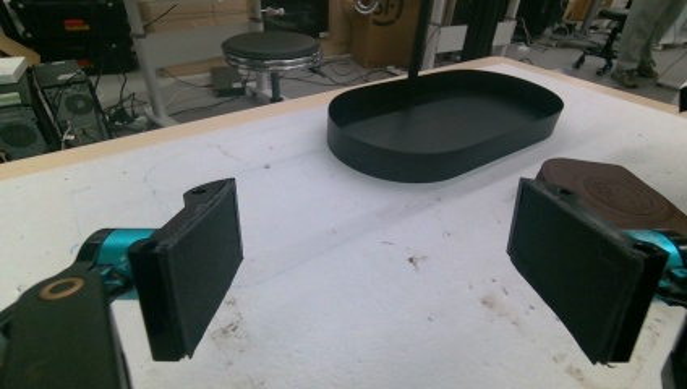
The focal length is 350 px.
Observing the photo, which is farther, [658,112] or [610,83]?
[610,83]

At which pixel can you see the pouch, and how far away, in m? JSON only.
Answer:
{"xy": [614, 195], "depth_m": 0.256}

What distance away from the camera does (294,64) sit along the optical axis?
41.84 inches

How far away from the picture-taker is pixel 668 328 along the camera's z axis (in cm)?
20.1

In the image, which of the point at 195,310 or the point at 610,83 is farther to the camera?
the point at 610,83

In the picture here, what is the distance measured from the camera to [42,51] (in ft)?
6.624

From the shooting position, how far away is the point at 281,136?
36.2cm

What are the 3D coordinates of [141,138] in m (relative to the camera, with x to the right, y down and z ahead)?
(-0.199, -0.055, 0.345)

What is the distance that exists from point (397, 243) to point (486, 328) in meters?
0.077

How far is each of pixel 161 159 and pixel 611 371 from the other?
0.353 m

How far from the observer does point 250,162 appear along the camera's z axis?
319 mm

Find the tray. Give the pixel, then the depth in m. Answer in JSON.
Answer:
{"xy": [444, 122], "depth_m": 0.414}

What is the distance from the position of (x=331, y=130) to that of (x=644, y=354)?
0.267 m

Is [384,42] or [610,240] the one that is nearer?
[610,240]

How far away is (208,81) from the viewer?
221.7 centimetres

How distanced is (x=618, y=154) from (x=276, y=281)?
0.380 m

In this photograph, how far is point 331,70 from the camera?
2.574 metres

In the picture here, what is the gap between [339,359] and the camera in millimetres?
176

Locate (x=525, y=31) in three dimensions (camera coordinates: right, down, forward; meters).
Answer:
(1.798, -1.612, 3.449)
